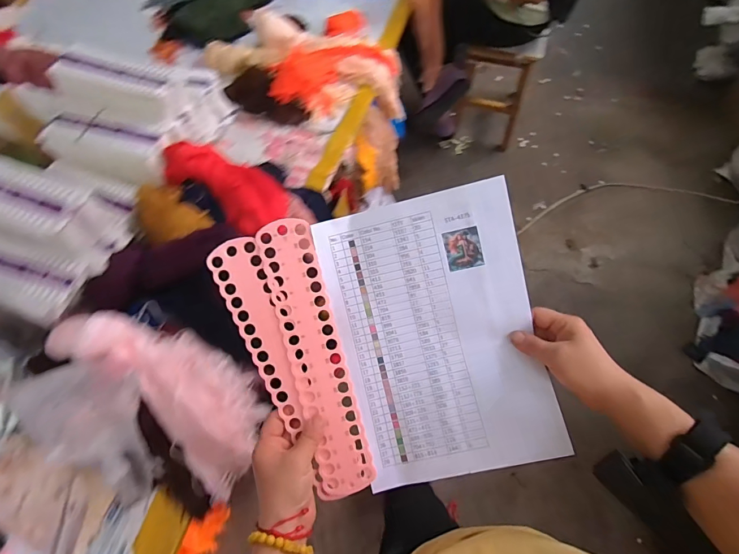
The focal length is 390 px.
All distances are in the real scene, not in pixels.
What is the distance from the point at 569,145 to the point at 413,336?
1.744 metres

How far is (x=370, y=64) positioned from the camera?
97.3 centimetres

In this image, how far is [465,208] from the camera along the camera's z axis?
1.327 feet

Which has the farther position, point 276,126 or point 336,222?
point 276,126

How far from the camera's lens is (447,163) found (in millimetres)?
1627

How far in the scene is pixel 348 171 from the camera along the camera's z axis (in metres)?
0.945

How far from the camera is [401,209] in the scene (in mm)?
414

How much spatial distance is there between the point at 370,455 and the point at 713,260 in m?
1.790

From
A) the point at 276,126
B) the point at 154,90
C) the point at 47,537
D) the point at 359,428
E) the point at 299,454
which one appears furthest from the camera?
the point at 276,126

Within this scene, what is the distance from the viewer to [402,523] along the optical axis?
91.3cm

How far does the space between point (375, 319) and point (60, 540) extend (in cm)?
60.5

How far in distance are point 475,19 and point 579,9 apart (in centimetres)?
134.7

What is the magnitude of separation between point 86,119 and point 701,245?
200.3 cm

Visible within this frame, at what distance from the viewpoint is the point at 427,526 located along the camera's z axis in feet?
2.970

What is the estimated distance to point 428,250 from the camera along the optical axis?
16.46 inches

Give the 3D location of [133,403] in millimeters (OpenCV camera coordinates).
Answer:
(-364, 196, 606)

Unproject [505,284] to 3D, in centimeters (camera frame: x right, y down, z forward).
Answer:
(14.4, 0.7, 41.5)

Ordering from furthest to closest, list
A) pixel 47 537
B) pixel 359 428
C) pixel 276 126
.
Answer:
pixel 276 126, pixel 47 537, pixel 359 428

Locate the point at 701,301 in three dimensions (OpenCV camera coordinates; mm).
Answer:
(1212, 90, 1428)

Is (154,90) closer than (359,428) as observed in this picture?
No

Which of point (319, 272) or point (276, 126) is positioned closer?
point (319, 272)

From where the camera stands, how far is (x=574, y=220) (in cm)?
160.0

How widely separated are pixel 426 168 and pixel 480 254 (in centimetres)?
133.2
